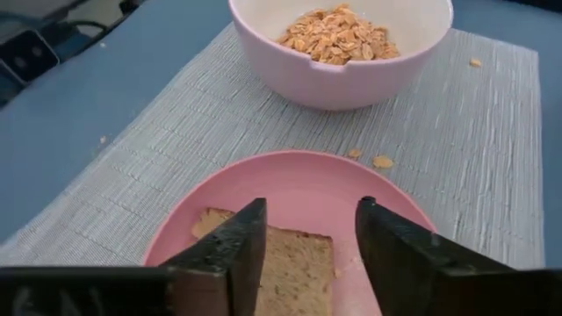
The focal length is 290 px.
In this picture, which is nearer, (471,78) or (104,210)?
(104,210)

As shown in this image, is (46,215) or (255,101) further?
(255,101)

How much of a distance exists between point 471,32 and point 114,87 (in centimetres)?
43.2

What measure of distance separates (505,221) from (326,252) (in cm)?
14.9

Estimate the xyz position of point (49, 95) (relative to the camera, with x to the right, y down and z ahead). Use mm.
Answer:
(-236, -66, 284)

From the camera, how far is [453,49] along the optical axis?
1.112 ft

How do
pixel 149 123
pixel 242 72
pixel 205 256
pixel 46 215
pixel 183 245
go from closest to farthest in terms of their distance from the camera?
pixel 205 256
pixel 183 245
pixel 46 215
pixel 149 123
pixel 242 72

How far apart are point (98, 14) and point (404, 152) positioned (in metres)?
0.406

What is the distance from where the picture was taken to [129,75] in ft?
0.988

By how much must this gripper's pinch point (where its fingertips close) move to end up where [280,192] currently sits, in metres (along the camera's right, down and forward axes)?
(-0.012, 0.006, 0.111)

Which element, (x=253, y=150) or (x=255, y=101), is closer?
(x=253, y=150)

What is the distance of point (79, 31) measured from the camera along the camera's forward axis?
1.064 feet

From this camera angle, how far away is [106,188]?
0.230 m

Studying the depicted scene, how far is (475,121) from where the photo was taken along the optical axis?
278mm

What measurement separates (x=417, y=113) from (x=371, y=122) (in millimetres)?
50

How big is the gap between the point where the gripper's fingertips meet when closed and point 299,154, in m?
0.110

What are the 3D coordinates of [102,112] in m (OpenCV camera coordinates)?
(-0.174, -0.046, 0.273)

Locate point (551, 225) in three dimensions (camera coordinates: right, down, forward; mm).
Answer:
(214, 51, 223)

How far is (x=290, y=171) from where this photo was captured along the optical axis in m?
0.220

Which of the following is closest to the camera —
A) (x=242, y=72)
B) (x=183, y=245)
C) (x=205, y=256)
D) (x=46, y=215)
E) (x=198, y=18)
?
(x=205, y=256)

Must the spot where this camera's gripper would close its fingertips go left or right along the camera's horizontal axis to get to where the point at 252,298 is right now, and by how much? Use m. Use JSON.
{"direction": "left", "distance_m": 0.019}

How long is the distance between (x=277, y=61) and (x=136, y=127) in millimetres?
152

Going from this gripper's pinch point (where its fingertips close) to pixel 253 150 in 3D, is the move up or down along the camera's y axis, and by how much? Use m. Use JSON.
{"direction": "up", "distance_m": 0.027}

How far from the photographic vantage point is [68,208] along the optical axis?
220 millimetres

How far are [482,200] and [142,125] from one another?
0.306 meters

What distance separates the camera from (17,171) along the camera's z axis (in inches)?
9.31

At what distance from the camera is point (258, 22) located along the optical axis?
0.900 feet
